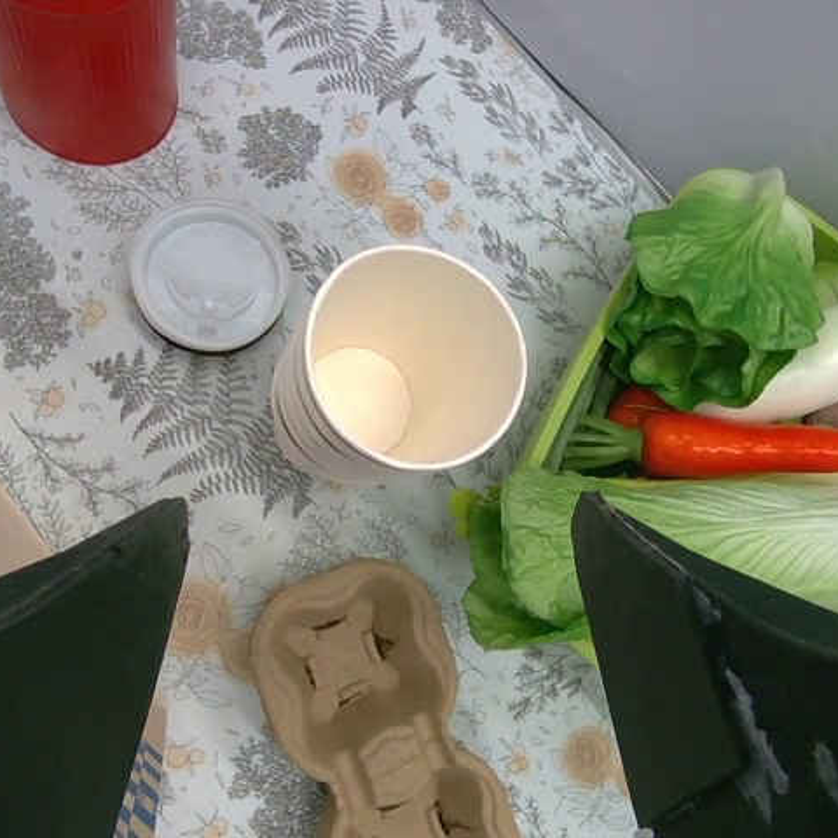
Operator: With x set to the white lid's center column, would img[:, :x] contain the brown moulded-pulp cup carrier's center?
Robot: no
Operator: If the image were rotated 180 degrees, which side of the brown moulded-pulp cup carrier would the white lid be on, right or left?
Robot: right
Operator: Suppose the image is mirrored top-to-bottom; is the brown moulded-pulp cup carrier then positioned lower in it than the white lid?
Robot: no
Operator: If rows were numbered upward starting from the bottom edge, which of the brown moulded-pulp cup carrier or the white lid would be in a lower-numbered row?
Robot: the brown moulded-pulp cup carrier
